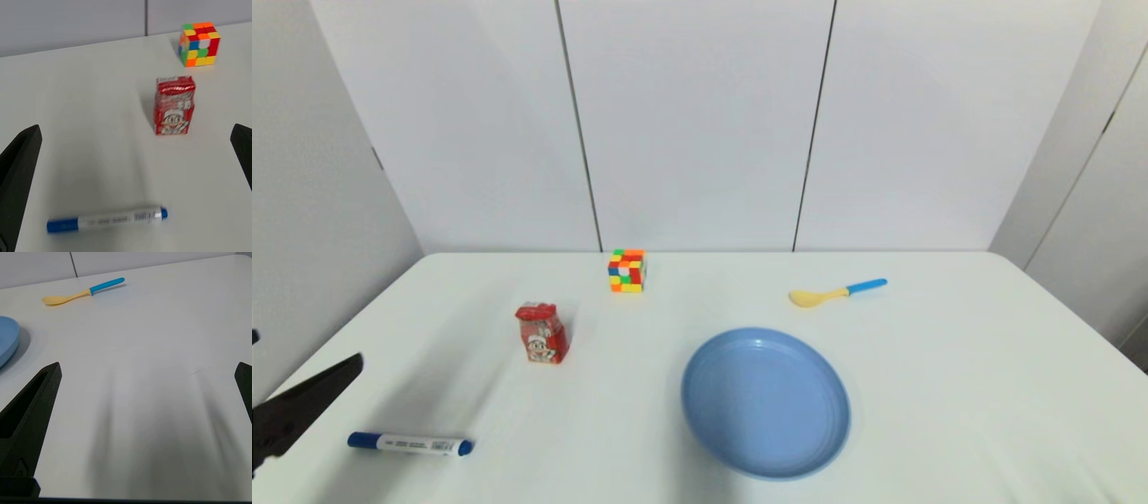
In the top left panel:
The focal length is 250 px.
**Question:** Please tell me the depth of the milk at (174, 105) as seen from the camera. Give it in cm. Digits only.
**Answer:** 33.6

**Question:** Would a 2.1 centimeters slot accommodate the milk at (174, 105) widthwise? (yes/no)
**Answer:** no

